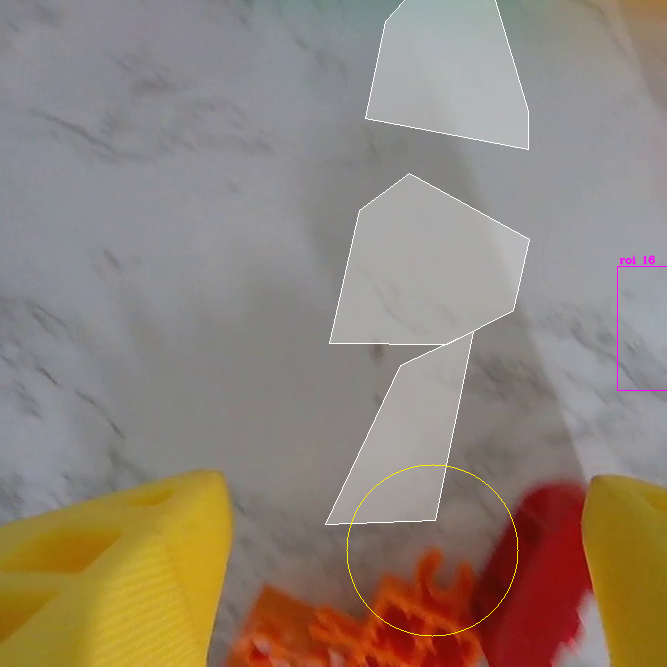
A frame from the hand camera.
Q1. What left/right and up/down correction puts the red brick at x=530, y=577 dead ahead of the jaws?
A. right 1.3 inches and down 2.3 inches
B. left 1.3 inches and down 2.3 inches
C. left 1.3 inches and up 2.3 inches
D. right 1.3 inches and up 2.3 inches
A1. A

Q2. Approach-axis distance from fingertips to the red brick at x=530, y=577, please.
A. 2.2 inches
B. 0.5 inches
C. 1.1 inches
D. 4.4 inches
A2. C

